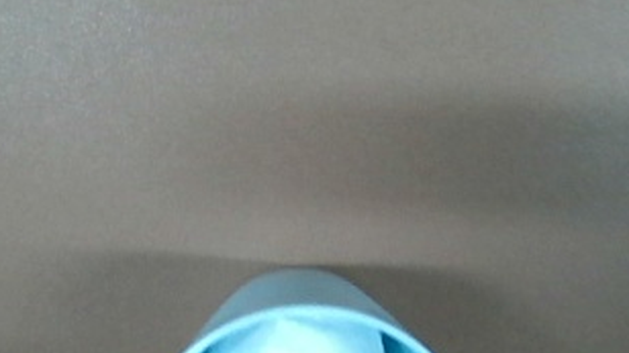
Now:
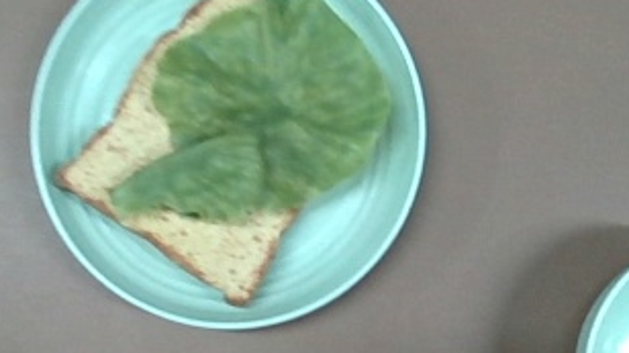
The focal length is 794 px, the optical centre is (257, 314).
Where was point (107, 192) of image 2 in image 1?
out of view
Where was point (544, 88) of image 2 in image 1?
out of view
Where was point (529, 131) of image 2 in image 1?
out of view
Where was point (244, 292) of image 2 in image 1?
out of view
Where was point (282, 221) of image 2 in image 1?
out of view
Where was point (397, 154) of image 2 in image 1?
out of view
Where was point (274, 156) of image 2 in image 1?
out of view
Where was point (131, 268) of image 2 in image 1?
out of view
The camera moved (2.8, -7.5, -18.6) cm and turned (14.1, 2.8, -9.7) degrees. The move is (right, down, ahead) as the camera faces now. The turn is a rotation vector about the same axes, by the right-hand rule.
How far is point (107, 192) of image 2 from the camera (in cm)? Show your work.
Match in image 1: out of view, so can't triangulate
Estimated depth ≈ 39.5 cm
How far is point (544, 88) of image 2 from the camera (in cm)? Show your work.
Match in image 1: out of view, so can't triangulate
Estimated depth ≈ 42.2 cm
